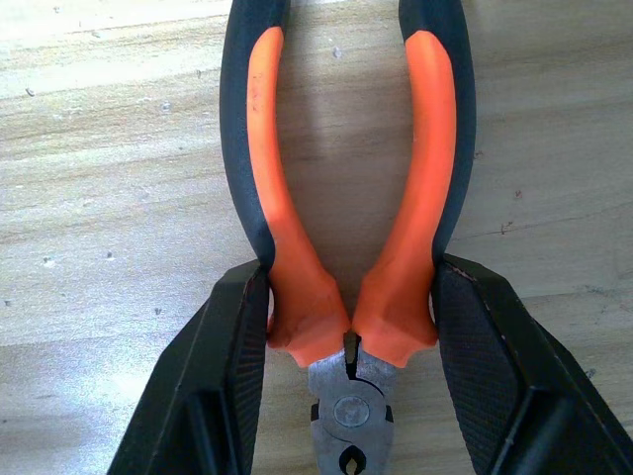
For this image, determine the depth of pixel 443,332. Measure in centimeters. 9.0
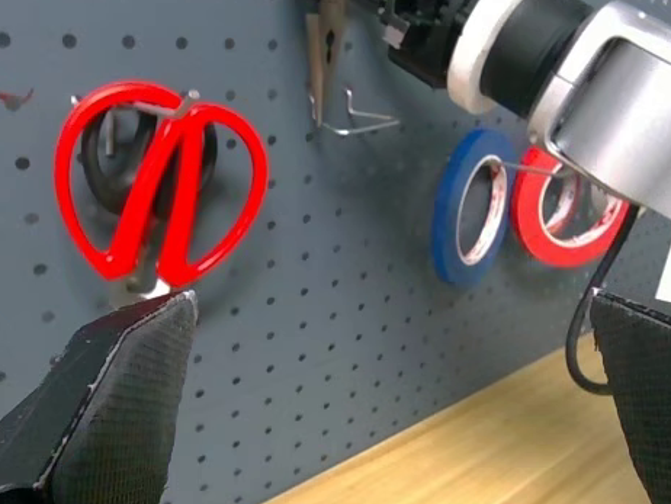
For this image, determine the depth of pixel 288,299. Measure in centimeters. 36.5
